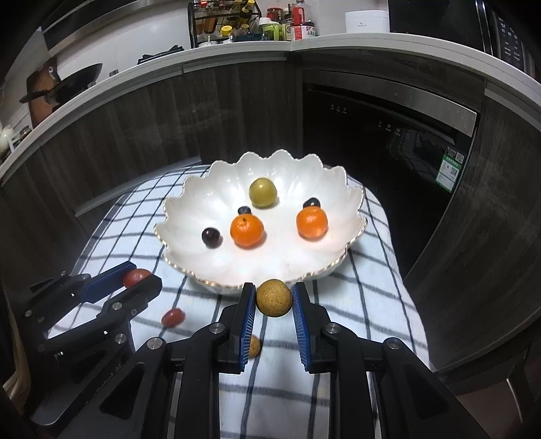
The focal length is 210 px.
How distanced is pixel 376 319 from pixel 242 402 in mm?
170

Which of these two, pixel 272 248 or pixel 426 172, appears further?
pixel 426 172

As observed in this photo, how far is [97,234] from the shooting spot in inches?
13.37

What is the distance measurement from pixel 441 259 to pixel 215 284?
0.482 m

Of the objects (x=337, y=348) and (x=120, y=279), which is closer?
(x=337, y=348)

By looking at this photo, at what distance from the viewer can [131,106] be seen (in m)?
0.460

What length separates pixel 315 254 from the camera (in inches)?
10.63

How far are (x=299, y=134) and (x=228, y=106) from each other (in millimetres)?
314

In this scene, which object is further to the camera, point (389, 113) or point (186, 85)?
point (186, 85)

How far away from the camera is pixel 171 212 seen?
0.959 ft

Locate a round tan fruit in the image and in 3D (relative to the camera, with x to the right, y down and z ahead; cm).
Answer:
(274, 297), at (0.1, 3.5, 10.9)

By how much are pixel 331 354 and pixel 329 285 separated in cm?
18.8

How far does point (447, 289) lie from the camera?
0.354 meters

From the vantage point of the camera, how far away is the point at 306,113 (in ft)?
2.221

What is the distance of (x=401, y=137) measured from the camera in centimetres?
37.0

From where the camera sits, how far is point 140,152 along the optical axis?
1.891 feet

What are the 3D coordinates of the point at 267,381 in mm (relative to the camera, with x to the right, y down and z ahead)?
(-5, 149, 170)

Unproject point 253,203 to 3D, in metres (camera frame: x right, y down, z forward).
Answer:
(-0.033, -0.050, 0.351)
